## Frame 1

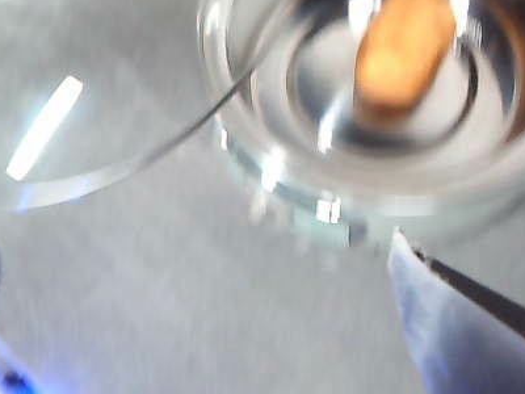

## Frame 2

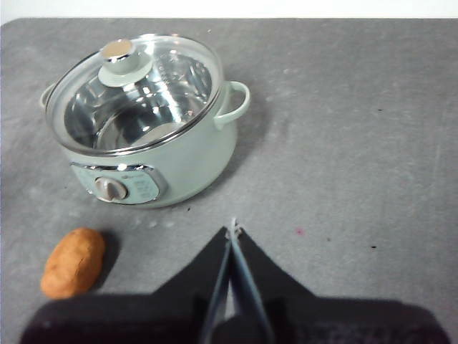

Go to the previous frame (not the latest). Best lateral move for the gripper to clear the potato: left.
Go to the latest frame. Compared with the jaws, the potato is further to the left in the image.
